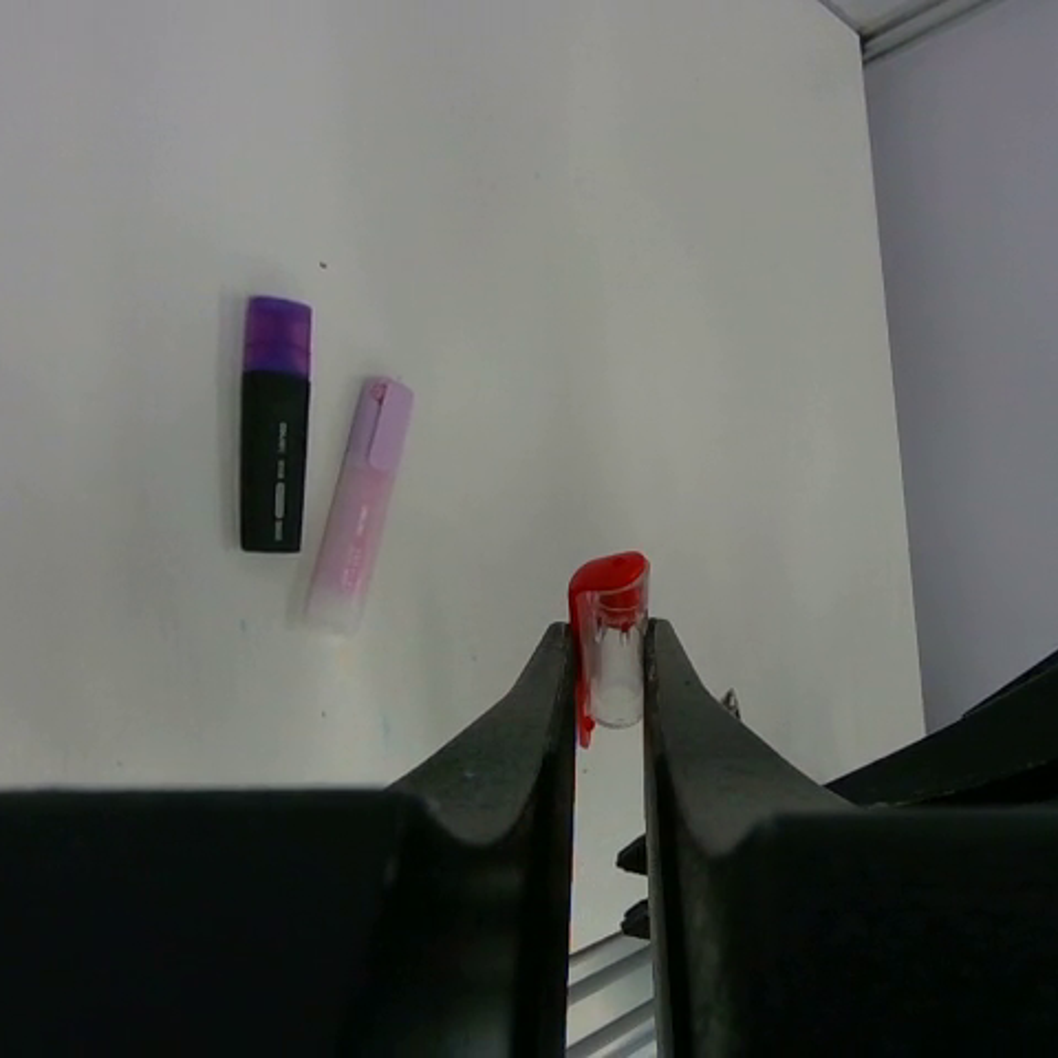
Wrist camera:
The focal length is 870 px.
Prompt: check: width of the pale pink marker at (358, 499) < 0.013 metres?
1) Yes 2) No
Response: 2

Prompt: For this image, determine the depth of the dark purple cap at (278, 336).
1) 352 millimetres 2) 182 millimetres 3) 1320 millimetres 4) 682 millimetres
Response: 1

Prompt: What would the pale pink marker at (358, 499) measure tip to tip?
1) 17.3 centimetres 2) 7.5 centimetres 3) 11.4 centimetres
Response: 3

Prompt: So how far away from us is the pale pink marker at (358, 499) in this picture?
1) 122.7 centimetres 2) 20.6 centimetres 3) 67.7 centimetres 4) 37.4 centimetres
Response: 4

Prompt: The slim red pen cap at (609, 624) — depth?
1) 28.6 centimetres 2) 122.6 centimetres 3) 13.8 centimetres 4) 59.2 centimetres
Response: 3

